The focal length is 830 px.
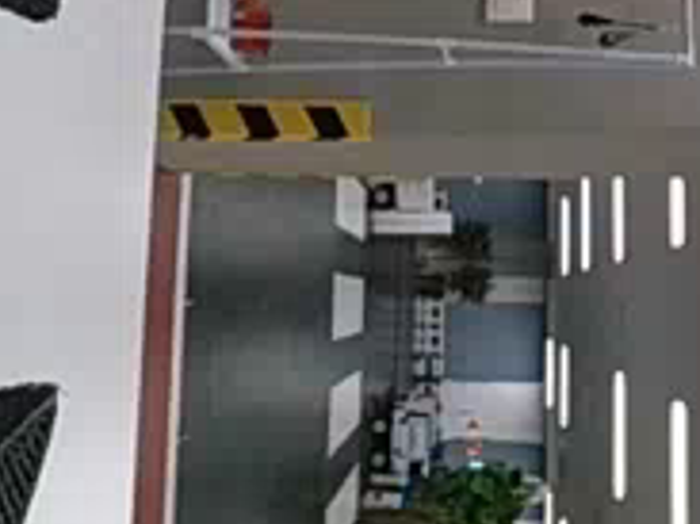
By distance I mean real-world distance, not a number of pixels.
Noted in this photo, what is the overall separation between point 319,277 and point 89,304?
18.186 feet

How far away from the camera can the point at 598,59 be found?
1948mm

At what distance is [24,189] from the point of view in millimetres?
485

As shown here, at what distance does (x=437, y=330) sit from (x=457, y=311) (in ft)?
1.153

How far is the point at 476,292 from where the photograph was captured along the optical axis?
1079.9 cm

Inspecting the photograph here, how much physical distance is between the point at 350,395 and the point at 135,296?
23.967ft

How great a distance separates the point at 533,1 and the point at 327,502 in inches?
210.52

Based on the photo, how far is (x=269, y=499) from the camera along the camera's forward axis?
476.7 centimetres

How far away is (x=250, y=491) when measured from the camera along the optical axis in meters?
4.373

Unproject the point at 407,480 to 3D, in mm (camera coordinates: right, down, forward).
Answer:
(655, 2428, 9474)

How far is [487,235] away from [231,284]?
291.06 inches

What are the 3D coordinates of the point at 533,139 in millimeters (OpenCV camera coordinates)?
(501, -335, 2223)

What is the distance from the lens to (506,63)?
2.011 m

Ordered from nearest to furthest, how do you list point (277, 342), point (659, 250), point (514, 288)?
point (277, 342)
point (659, 250)
point (514, 288)

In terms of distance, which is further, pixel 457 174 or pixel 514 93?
pixel 457 174

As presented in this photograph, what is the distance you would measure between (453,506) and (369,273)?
2648 mm

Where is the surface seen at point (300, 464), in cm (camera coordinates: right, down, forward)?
(-32.4, 134.2, 565.4)

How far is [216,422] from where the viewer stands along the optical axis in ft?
12.198

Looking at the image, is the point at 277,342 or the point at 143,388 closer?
the point at 143,388

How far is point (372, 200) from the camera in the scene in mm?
9468

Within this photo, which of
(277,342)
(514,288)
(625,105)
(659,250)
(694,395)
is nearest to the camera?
(625,105)

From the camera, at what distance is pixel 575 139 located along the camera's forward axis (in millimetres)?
2211

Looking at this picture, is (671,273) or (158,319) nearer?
(158,319)
